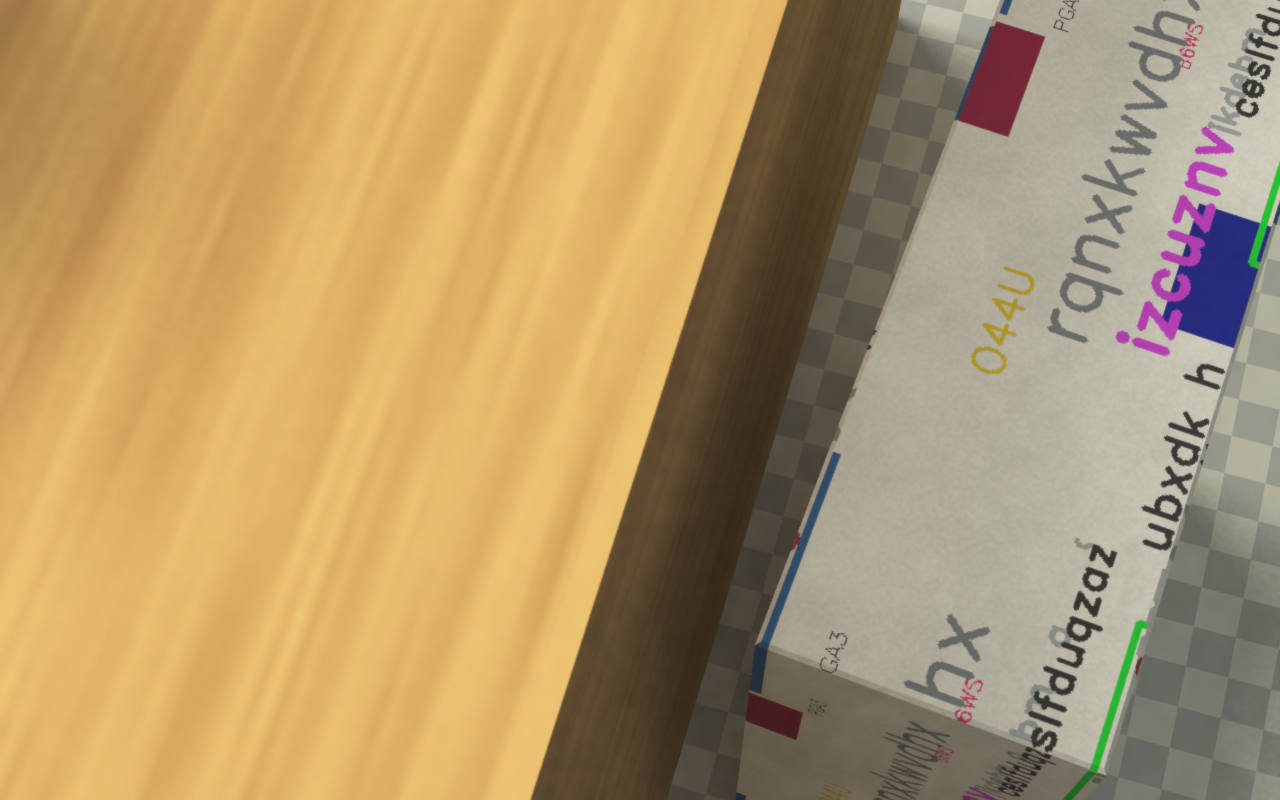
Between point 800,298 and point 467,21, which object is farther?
point 800,298

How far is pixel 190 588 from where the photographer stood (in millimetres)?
282

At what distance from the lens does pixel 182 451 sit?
0.29 meters

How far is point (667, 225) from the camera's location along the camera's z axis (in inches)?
11.85

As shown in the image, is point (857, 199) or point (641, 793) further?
point (857, 199)

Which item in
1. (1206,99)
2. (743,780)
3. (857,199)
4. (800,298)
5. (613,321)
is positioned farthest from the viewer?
(857,199)

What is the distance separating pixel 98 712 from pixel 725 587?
29.1 cm

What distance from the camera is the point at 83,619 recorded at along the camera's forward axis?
28.0cm

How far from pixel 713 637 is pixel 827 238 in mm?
116

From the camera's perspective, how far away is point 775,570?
1.875 feet

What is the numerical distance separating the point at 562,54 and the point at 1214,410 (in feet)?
0.43

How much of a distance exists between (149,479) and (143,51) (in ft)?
0.23

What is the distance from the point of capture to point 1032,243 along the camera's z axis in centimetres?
36.7

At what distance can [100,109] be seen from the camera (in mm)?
310

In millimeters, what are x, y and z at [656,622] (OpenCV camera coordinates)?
(3, 41, 380)

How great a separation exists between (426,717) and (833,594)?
9.3cm

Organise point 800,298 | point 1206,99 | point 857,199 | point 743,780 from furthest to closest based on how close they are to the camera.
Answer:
point 857,199 > point 800,298 > point 743,780 > point 1206,99

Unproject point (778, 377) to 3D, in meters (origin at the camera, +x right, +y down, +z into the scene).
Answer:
(0.036, -0.006, 0.532)

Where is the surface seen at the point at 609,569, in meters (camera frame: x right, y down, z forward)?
(-0.004, 0.024, 0.287)

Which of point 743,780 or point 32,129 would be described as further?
point 743,780

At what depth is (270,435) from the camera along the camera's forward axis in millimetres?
290

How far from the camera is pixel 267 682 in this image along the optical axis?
277 mm

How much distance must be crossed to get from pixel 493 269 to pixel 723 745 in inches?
11.08
